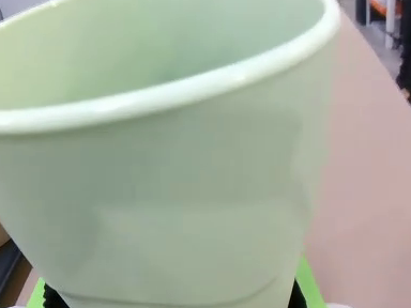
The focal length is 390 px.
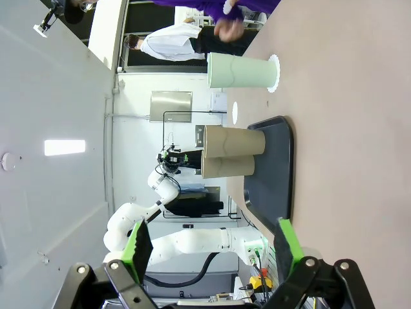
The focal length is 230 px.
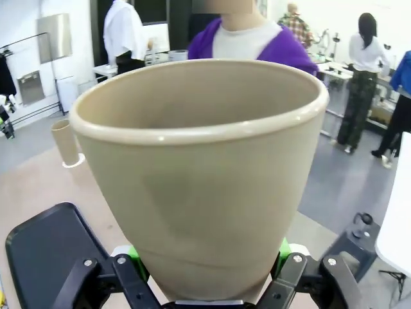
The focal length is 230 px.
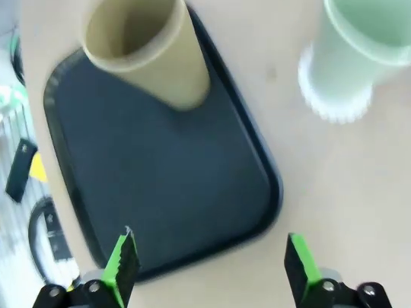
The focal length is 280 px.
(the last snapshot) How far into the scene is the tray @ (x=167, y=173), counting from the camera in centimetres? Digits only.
33.3

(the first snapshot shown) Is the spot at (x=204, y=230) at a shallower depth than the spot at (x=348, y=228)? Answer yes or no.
Yes.

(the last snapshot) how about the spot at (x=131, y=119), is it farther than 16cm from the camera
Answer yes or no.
Yes.

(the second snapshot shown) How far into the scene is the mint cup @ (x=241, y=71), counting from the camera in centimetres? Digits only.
50.6

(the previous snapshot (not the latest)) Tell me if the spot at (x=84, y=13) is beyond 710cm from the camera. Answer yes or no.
No.

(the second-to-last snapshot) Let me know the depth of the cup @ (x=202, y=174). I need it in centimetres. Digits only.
5.1

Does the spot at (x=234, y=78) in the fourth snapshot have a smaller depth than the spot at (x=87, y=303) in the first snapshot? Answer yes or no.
No.

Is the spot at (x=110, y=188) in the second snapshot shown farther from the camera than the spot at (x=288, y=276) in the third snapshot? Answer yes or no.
Yes.

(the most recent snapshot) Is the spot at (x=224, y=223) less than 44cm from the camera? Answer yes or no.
Yes.

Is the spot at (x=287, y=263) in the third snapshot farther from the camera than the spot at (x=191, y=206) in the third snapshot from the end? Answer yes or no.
No.

